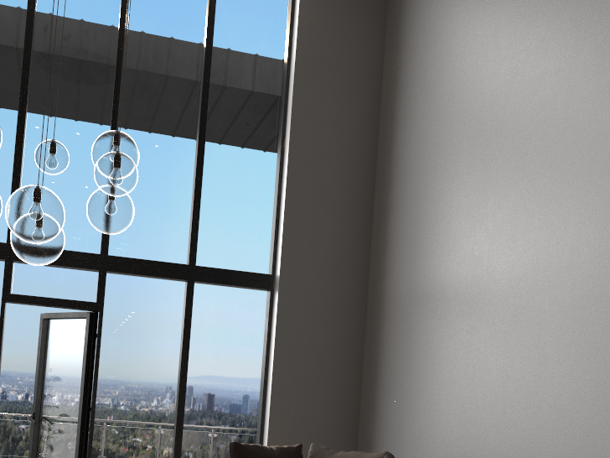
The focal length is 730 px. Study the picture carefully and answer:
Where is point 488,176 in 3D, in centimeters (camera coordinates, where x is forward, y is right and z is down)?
(577, 137, -37)

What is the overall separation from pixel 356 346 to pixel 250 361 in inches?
43.3

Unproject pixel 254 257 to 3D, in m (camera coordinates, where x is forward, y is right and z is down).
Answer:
(7.60, -0.52, 0.30)

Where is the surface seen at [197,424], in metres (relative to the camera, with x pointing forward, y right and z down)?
(7.06, -1.07, 1.92)

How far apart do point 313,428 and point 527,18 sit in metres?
4.01

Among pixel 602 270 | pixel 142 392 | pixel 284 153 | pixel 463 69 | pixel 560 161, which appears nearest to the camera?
pixel 602 270

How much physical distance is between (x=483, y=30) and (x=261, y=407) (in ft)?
12.8

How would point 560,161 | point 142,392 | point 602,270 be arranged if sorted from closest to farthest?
1. point 602,270
2. point 560,161
3. point 142,392

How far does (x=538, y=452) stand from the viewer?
458 centimetres

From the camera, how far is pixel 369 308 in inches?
297

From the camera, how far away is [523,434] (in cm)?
476

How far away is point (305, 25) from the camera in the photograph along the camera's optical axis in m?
7.98

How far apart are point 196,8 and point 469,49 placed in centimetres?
298

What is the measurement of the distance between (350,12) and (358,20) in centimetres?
11

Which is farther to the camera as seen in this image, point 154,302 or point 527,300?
point 154,302

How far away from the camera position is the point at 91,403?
22.1 ft

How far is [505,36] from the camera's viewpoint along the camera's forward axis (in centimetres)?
589

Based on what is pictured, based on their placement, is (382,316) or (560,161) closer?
(560,161)

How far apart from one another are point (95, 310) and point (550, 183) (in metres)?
4.19

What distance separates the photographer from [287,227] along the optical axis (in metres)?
7.49

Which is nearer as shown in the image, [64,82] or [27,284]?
[27,284]

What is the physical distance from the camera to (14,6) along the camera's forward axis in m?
7.35

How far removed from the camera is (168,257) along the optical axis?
732cm
